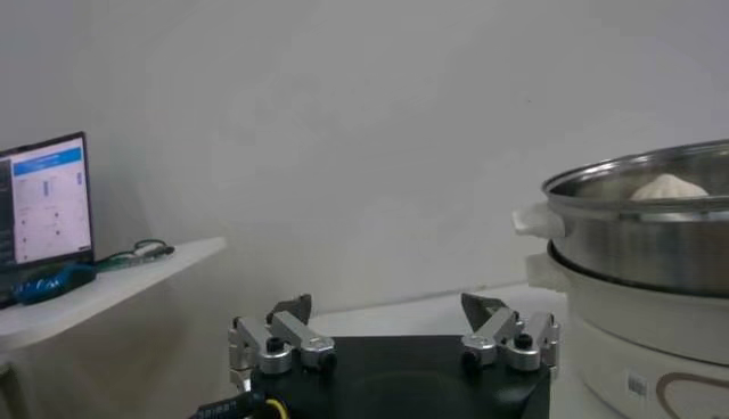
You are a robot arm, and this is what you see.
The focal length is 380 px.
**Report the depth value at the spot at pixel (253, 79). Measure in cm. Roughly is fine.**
71 cm

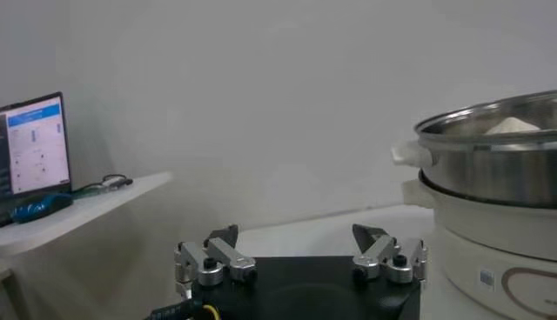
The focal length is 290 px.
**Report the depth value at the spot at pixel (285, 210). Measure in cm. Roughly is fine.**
76 cm

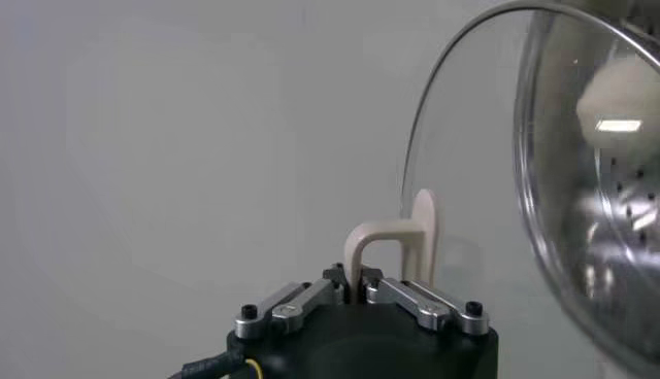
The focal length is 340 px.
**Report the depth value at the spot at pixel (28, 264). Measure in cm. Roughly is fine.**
64 cm

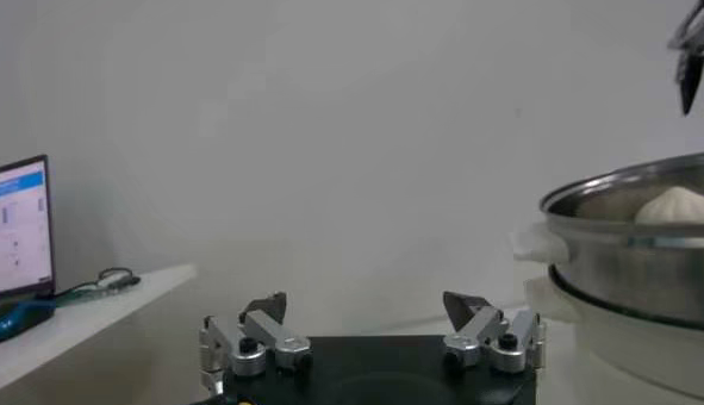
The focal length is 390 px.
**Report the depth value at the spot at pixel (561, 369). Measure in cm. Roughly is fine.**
48 cm

